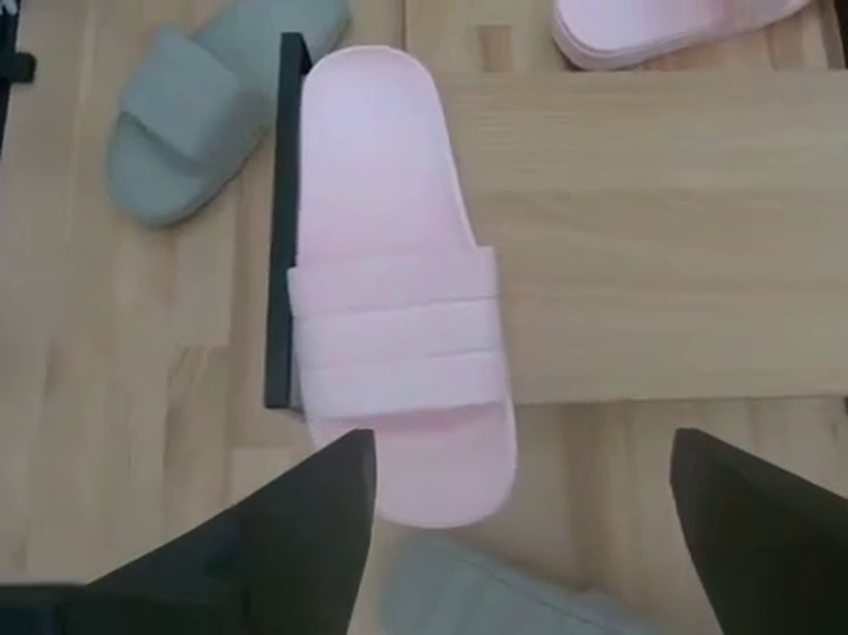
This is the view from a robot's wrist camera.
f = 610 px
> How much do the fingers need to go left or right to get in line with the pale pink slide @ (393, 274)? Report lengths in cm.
Left 4.6 centimetres.
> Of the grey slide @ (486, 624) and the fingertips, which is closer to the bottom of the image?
The grey slide @ (486, 624).
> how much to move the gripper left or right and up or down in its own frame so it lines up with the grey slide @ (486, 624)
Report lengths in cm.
Left 0.4 centimetres, down 24.4 centimetres.
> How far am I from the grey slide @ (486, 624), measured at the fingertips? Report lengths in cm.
31.6 centimetres.
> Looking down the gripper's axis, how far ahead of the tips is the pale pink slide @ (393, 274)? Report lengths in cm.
16.5 centimetres.
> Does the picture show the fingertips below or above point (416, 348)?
Below.
